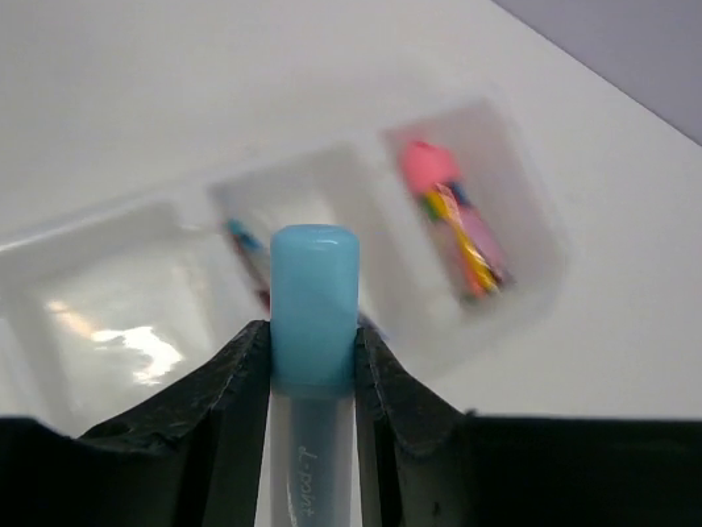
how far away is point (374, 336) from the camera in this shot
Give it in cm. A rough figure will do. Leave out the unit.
13
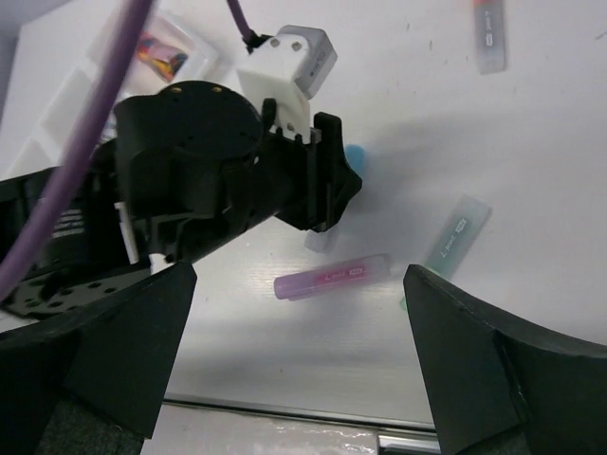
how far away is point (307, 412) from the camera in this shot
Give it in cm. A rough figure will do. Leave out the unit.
36
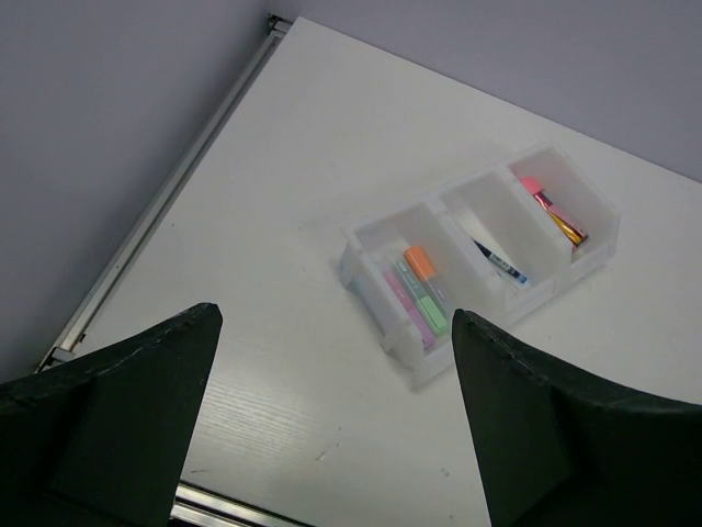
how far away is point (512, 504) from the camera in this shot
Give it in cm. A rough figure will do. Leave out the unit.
9
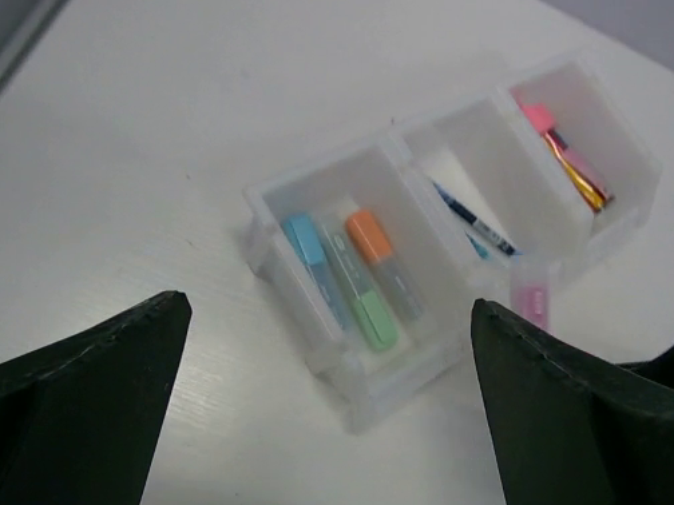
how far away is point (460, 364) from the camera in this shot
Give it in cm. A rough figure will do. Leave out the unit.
44
